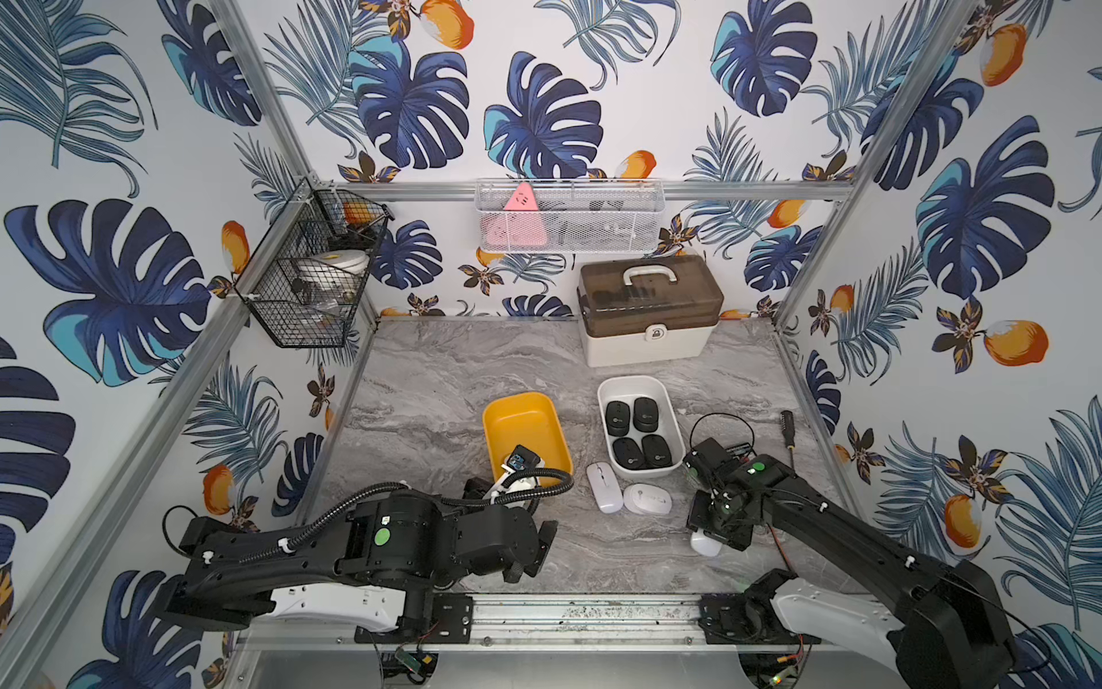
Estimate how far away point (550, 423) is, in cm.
100.1
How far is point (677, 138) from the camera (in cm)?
88.1
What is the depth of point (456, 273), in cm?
115.6
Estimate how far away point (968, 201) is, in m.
0.695
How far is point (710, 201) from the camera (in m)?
0.989
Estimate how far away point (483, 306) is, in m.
1.248
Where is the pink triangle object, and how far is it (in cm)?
(517, 223), 89.1 cm
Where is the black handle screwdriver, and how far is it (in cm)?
(788, 416), 100.4 cm
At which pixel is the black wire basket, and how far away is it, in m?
(307, 279), 0.820 m
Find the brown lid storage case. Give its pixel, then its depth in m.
(648, 309), 0.958 m
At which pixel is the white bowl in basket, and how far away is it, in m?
(333, 266), 0.810 m
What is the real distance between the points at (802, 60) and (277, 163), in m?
1.020
